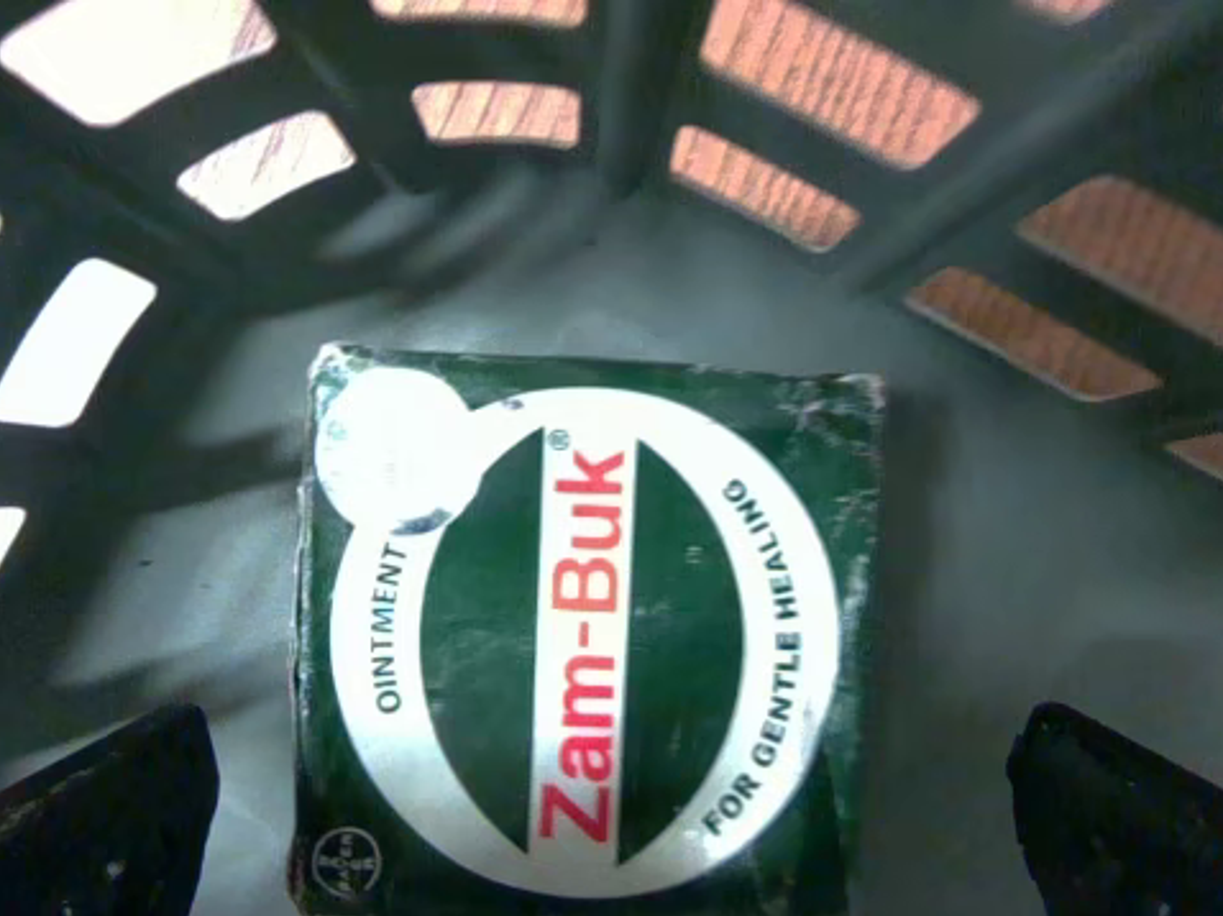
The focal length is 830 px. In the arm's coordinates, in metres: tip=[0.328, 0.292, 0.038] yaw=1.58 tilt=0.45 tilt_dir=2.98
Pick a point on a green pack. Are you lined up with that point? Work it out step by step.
Green pack: pixel (589, 548)
Spot straight below the gripper: (596, 755)
Offset right in the image ≈ -0.001 m
Offset up in the image ≈ 0.024 m
Image right, in the arm's axes = (cos(yaw), sin(yaw)) = (cos(1.58), sin(1.58)) = (-0.009, 1.000)
Image up, in the arm's axes = (-sin(yaw), cos(yaw)) = (-1.000, -0.009)
Move = offset right · image right + offset up · image up = -0.001 · (-0.009, 1.000) + 0.024 · (-1.000, -0.009) = (-0.024, -0.001) m
Target = tip + move = (0.328, 0.292) + (-0.024, -0.001) = (0.304, 0.291) m
Length of the move = √((-0.024)² + (-0.001)²) = 0.024 m
Lined up (within 0.02 m)? 0.024 ≥ 0.02, so no
